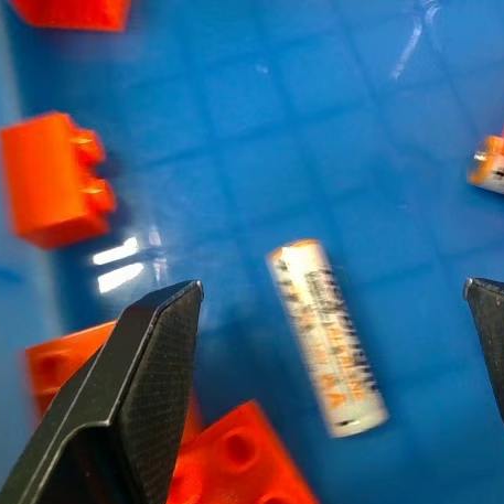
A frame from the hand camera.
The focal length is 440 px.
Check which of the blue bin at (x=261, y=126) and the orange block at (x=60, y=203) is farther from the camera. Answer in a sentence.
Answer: As for the blue bin at (x=261, y=126) and the orange block at (x=60, y=203), the farther away is the blue bin.
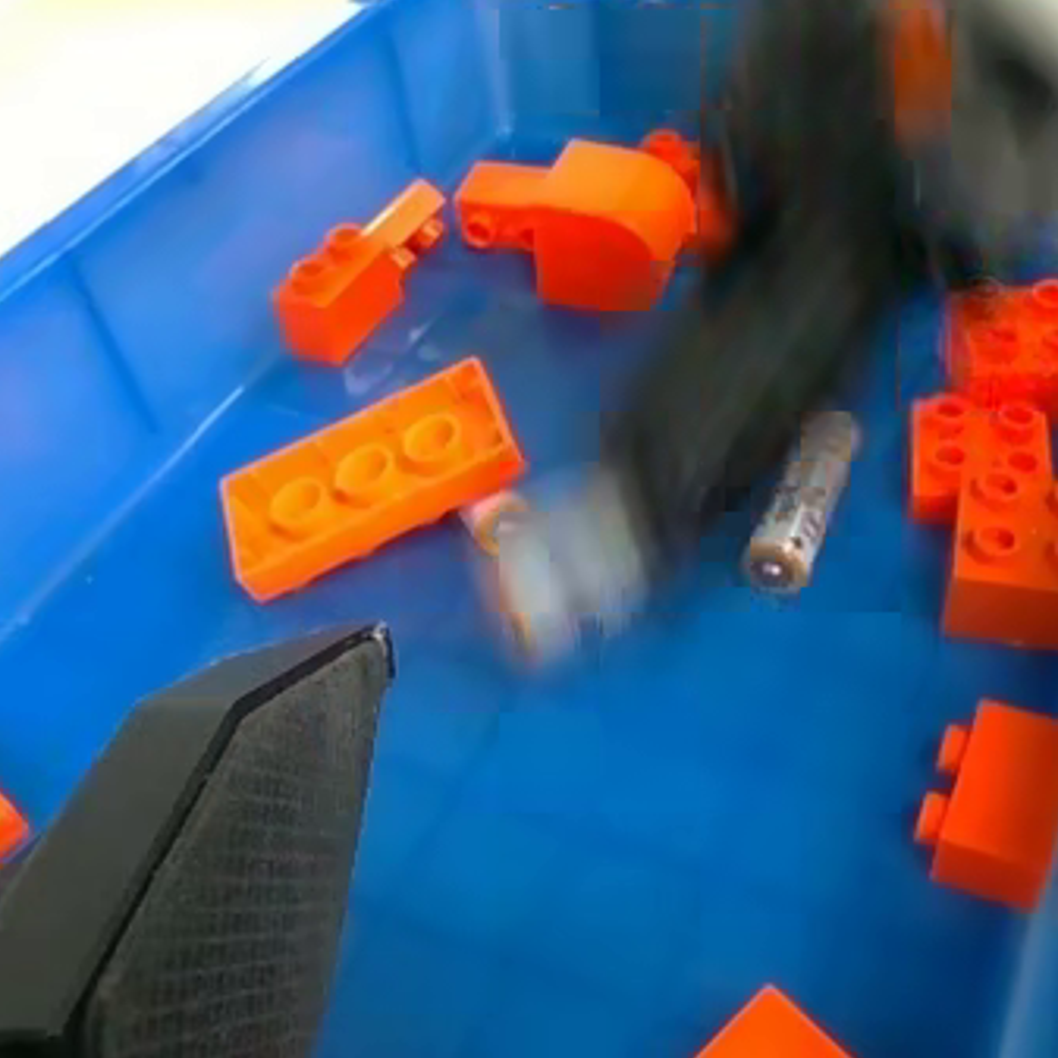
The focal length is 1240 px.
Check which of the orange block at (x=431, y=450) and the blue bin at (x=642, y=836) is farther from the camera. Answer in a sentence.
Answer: As for the orange block at (x=431, y=450) and the blue bin at (x=642, y=836), the farther away is the orange block.
